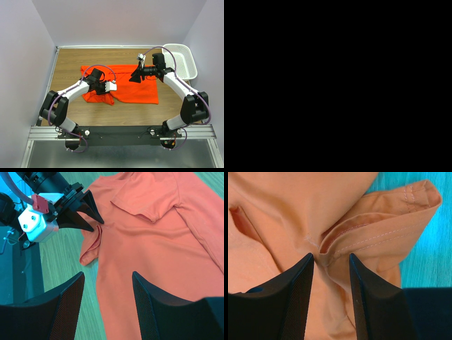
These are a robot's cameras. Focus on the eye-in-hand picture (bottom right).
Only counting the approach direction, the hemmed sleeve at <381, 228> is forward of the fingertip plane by 1.6 cm.
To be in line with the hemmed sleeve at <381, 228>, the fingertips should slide 4.3 cm right.
